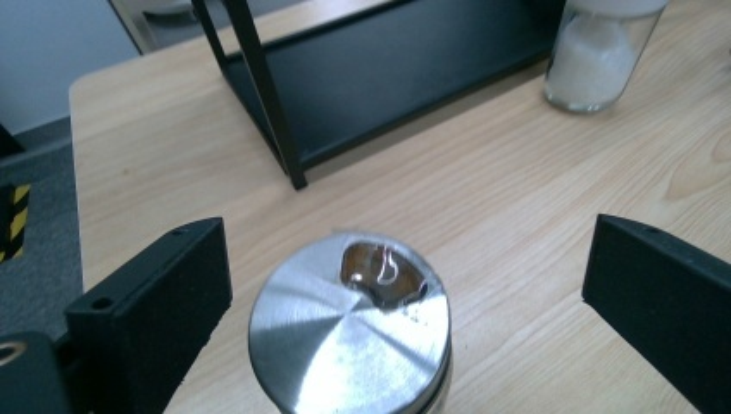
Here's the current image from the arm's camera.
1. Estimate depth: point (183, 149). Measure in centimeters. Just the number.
37.9
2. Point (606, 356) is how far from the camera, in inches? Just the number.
8.7
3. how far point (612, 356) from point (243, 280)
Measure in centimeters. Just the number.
24.5
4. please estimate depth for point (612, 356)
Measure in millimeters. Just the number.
221
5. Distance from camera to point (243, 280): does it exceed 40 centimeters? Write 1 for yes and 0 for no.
0
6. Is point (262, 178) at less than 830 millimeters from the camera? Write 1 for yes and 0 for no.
1
